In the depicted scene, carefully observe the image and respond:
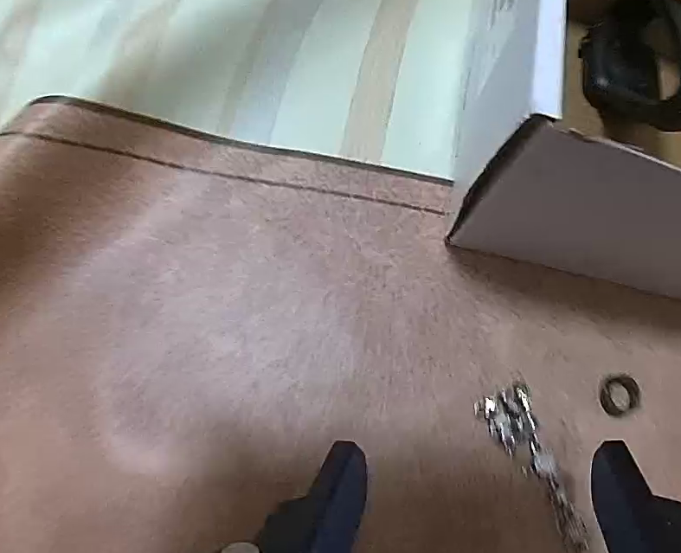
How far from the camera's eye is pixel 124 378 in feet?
0.449

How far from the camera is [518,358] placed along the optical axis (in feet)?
0.480

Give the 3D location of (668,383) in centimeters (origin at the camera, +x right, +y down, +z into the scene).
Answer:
(10.6, 3.5, 14.7)

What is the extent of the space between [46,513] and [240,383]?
0.071 m

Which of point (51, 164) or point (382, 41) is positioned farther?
point (382, 41)

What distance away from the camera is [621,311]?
0.153 meters

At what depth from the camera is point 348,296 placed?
14.8 cm

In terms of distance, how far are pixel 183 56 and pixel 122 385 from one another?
94 mm

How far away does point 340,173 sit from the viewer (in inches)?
6.24

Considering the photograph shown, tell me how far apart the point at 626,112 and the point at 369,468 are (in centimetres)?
14.6

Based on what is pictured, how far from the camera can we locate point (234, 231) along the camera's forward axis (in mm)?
151

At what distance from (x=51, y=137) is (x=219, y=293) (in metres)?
0.067

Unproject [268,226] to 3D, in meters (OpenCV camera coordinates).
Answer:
(-0.021, -0.014, 0.152)

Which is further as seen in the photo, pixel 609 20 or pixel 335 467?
pixel 609 20

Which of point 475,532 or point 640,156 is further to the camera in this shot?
point 475,532

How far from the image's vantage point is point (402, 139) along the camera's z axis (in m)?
0.164

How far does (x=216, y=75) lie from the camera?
0.154 metres
